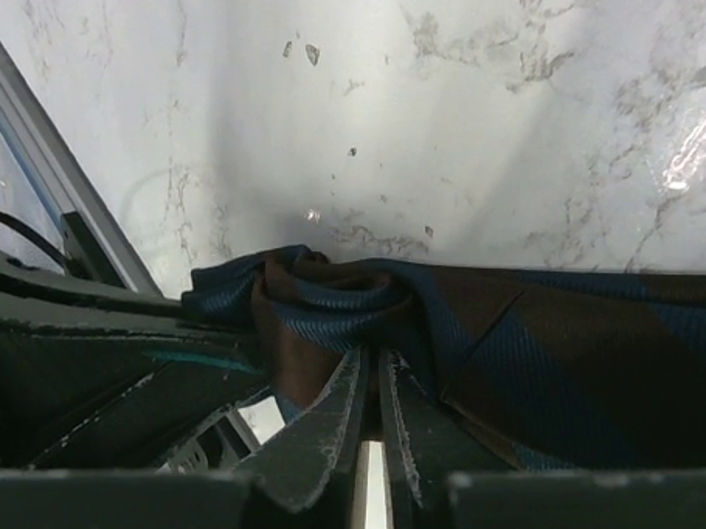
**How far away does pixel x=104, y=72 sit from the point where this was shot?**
0.286 metres.

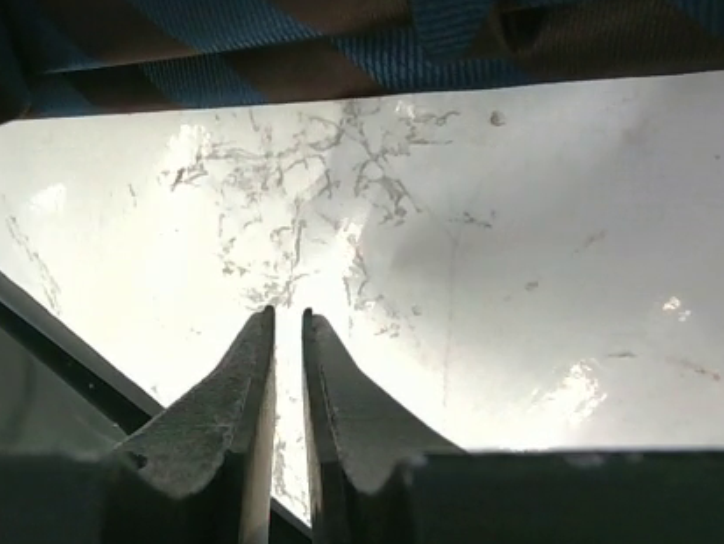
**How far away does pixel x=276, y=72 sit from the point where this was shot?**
0.134 metres.

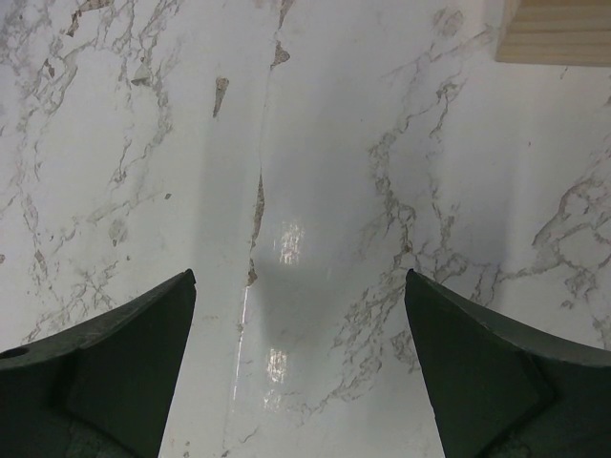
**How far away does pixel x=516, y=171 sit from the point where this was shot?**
0.152 metres.

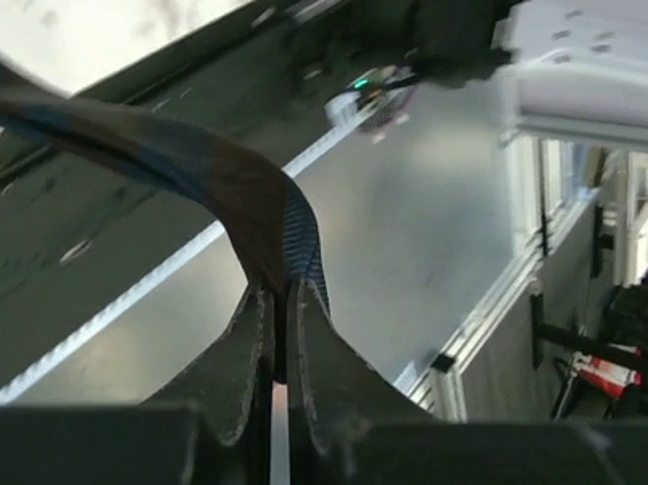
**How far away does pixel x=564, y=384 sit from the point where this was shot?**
4.072 metres.

